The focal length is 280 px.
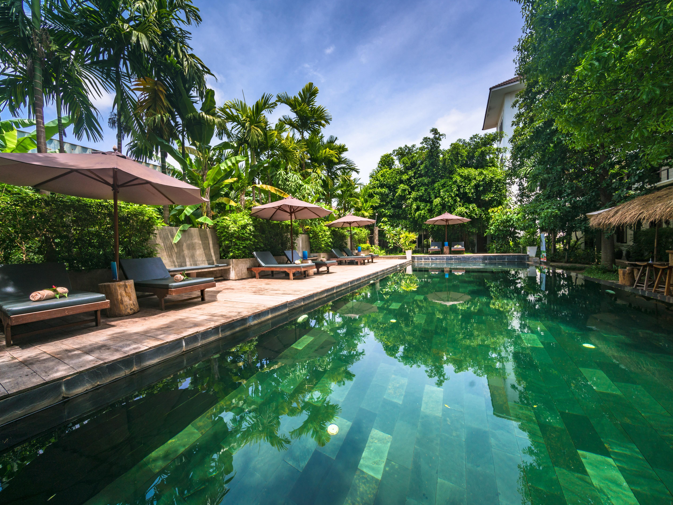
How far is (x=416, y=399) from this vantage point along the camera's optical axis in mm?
2679

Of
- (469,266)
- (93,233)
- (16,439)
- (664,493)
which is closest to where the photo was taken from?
(664,493)

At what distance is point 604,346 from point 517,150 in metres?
11.2

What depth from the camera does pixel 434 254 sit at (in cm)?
1911

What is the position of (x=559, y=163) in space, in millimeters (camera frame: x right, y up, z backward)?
(8879, 3545, -11099)

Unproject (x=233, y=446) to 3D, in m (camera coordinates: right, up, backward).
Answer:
(-0.76, -1.43, -2.04)

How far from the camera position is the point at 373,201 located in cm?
1958

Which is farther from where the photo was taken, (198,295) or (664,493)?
(198,295)

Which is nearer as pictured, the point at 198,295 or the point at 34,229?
the point at 34,229

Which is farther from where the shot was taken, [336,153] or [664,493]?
[336,153]

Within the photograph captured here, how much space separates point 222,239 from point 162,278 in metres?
3.68

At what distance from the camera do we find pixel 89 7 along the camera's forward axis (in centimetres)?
788

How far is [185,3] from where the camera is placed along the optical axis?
32.3 ft

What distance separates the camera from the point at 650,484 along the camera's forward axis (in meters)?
1.67

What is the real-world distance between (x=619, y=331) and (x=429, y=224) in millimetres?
15175

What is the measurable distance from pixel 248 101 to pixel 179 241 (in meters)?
6.89

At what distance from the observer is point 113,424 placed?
2.23m

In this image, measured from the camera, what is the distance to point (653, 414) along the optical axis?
235cm

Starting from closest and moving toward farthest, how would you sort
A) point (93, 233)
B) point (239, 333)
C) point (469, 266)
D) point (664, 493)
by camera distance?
1. point (664, 493)
2. point (239, 333)
3. point (93, 233)
4. point (469, 266)

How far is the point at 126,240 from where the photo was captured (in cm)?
600

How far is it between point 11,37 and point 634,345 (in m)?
13.3

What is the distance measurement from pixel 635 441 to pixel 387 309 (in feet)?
13.7

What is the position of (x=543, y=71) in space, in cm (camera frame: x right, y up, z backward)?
(482, 421, -648)
